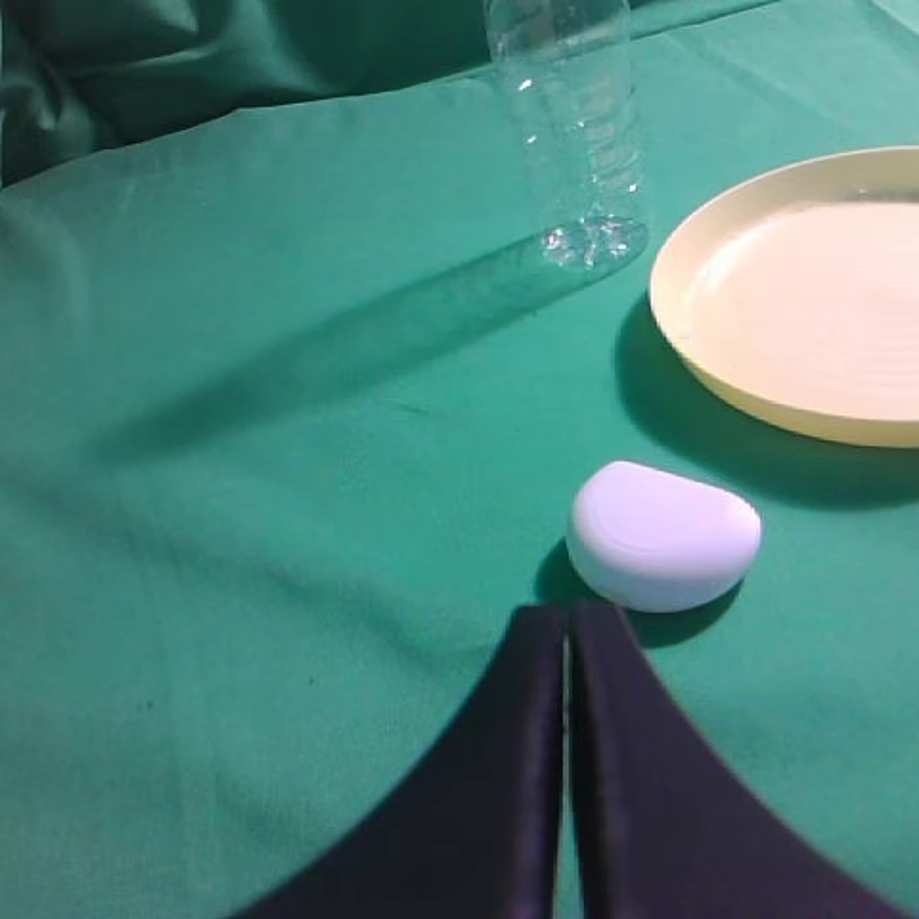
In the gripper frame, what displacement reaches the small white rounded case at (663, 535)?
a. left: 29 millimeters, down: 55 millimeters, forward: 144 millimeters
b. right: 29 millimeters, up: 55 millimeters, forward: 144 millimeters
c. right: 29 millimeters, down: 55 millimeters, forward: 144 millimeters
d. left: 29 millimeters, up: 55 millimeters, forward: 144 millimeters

c

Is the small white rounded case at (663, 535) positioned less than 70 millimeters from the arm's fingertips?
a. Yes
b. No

b

